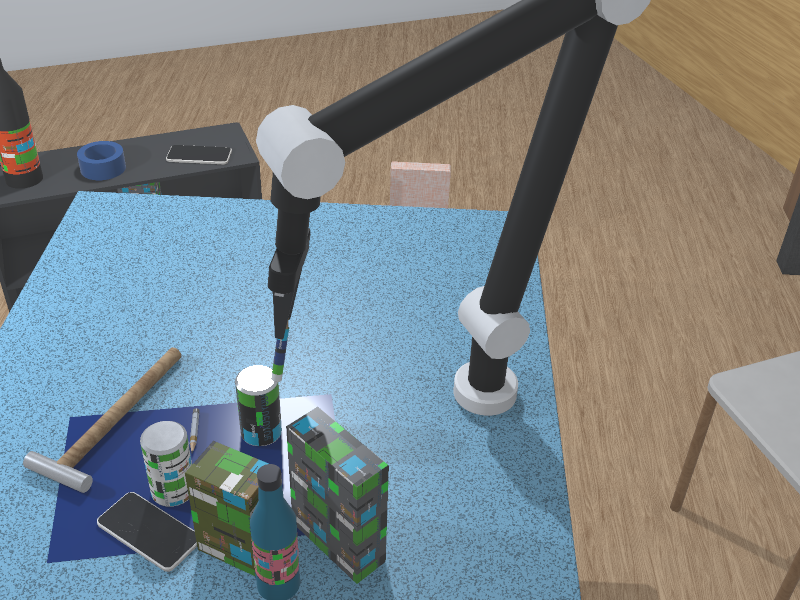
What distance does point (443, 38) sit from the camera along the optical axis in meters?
4.805

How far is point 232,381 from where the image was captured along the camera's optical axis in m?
1.621

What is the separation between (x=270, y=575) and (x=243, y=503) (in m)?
0.110

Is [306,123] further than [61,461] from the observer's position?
No

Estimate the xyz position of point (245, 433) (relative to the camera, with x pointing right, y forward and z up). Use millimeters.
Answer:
(-245, 1494, -211)

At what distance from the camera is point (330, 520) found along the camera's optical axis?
1.287 metres

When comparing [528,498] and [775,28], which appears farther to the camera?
[775,28]

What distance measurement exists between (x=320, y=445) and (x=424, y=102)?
46.0 cm

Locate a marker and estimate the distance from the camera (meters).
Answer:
(280, 357), 1.337 meters

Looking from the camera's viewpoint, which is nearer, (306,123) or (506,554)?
(306,123)

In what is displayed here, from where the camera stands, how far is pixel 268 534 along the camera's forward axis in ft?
3.937

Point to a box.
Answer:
[224,503]

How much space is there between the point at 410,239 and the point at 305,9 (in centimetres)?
309.3

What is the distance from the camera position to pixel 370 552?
1296 millimetres

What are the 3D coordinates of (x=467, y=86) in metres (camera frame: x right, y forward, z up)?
(0.085, 1.183, 0.268)

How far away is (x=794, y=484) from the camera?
199.3 cm

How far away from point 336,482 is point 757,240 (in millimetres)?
2695

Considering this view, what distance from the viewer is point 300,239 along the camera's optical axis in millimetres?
1212

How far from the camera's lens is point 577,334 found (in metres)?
3.034
